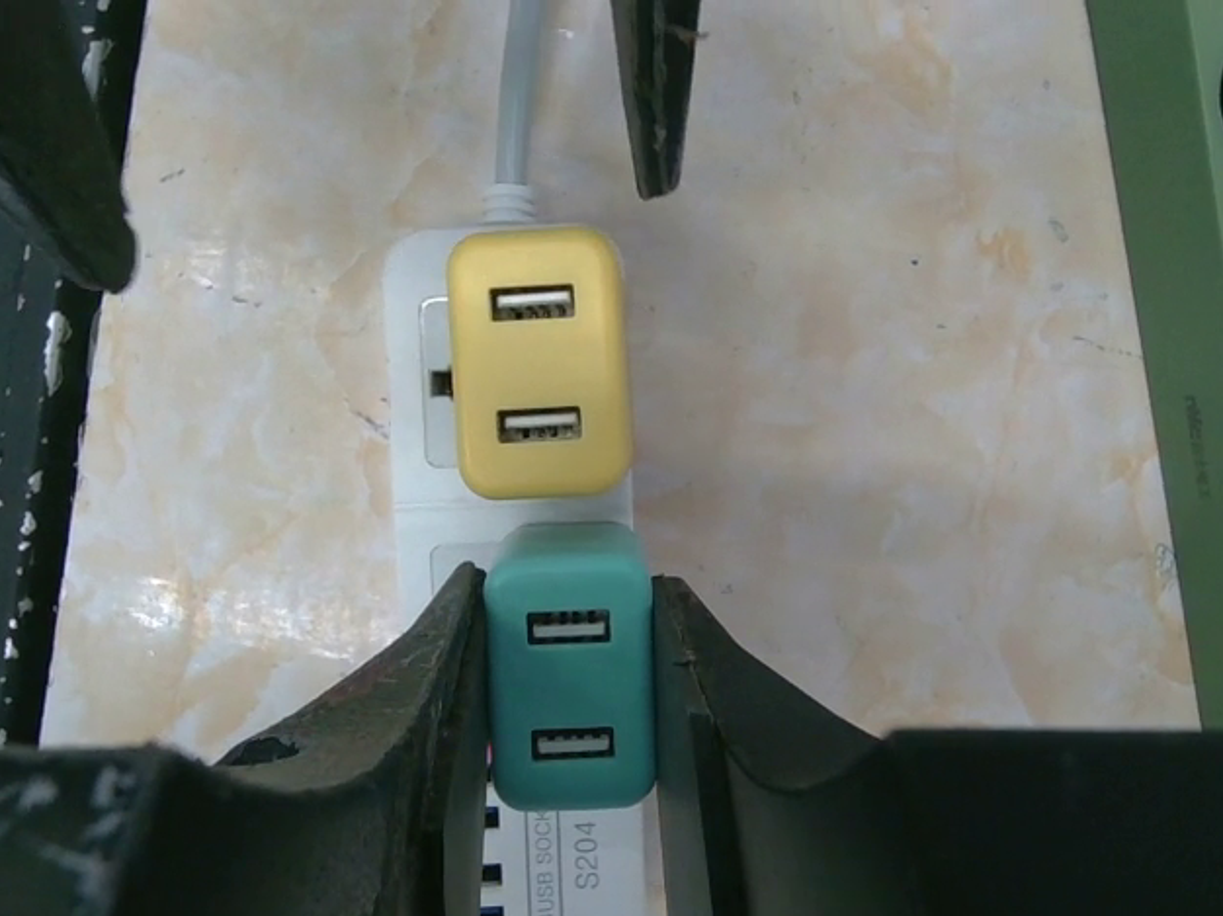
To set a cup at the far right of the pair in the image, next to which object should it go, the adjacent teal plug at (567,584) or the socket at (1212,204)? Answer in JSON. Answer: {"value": "the socket"}
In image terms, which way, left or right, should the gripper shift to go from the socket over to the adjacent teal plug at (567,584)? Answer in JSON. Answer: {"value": "left"}
